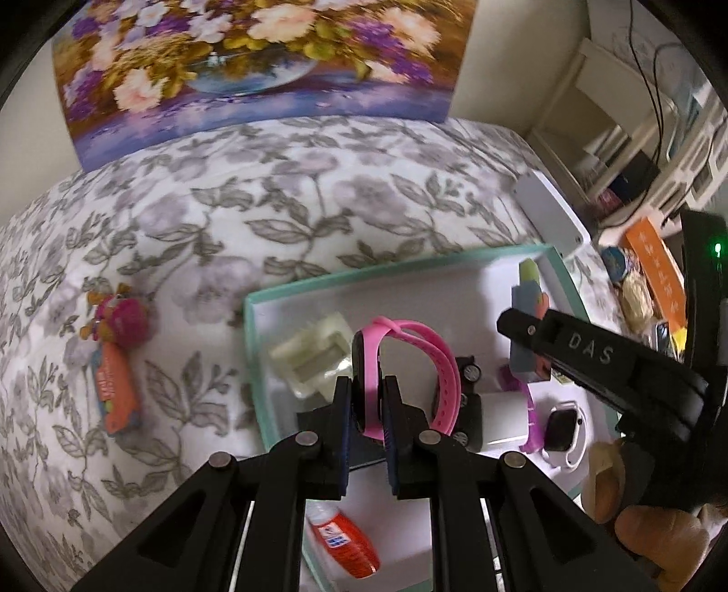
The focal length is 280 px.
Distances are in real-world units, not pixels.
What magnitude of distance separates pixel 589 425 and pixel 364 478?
0.233m

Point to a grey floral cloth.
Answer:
(227,204)

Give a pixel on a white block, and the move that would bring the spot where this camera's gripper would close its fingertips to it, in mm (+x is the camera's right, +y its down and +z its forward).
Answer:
(502, 420), offset (94, 38, 32)

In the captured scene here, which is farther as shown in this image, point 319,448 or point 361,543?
point 361,543

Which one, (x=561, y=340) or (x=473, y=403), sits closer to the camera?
(x=561, y=340)

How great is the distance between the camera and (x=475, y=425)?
0.158m

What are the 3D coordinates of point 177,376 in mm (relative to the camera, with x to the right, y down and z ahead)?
(-138, 47, 171)

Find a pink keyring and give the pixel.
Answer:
(116,359)

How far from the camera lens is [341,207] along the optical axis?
0.808 ft

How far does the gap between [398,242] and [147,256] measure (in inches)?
9.30

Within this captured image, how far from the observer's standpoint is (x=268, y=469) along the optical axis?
0.061 metres

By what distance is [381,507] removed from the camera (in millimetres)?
157

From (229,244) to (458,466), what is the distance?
0.231m

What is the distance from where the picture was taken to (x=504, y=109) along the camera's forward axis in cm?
37.9

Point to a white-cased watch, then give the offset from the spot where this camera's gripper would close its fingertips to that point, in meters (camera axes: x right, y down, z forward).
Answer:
(561, 430), offset (0.163, 0.061, 0.041)

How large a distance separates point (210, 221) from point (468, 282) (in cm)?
24.2

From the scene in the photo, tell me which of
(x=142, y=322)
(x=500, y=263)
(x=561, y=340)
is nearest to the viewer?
(x=561, y=340)

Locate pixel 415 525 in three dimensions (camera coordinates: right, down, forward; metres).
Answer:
(0.037, 0.150, 0.153)

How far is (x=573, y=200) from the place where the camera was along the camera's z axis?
36.9 cm

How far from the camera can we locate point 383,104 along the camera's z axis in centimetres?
30.6

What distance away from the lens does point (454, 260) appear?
8.37 inches

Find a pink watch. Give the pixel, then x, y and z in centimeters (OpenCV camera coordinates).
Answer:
(400, 364), at (2.7, 3.7, 19.7)
